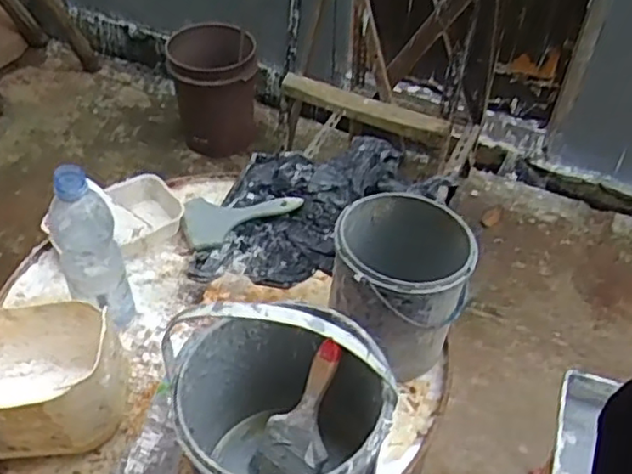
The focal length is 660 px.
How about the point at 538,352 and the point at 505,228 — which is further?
the point at 505,228

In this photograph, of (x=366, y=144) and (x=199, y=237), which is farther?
(x=366, y=144)

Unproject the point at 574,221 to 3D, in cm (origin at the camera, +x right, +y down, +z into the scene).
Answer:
(95.8, -5.8, 244.2)

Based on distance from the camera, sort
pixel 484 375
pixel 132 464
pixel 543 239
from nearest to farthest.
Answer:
pixel 132 464 → pixel 484 375 → pixel 543 239

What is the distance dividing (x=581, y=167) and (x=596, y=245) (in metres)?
0.439

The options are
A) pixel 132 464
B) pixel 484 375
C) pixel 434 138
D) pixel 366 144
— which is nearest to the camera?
pixel 132 464

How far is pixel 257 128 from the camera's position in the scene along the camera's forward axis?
9.195 ft

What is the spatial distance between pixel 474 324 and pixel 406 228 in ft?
4.323

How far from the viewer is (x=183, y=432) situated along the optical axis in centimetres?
52.8

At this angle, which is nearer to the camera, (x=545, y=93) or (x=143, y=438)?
(x=143, y=438)

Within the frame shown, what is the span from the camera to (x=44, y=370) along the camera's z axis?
0.775m

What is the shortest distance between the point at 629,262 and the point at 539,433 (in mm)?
810

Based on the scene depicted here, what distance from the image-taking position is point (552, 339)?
202.9 cm

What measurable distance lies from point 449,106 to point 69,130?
1.741 meters

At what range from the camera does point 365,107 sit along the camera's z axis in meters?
1.725

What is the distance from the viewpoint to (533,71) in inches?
101.53

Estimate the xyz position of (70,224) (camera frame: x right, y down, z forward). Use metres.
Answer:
(-0.261, -0.013, 0.702)

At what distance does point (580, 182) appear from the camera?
268.2cm

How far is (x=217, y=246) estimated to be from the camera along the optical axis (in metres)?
0.926

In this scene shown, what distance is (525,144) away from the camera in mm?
2698

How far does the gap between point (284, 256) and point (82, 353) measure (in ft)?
0.989

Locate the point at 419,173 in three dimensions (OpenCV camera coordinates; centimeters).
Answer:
(40.3, -24.7, 257.8)

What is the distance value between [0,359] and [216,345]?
0.323 meters
